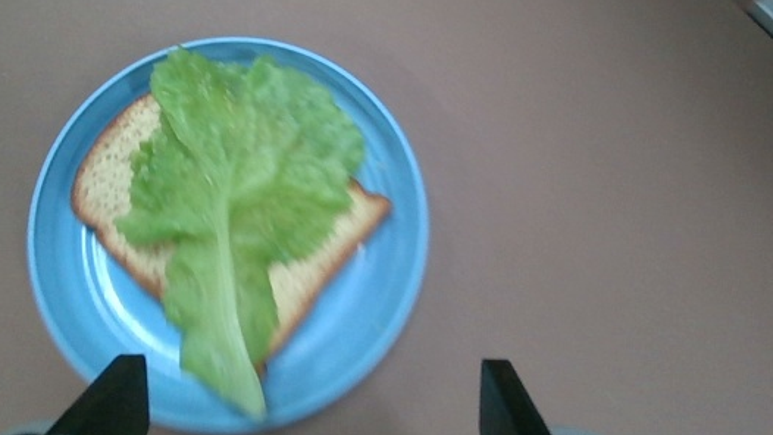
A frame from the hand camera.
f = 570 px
What planar nudge makes the fingers point straight at the lettuce @ (234, 207)?
4.5 centimeters to the left, 2.7 centimeters up
Quick check: fingertips to the lettuce @ (234, 207), along the approach axis, how far?
about 10.6 centimeters
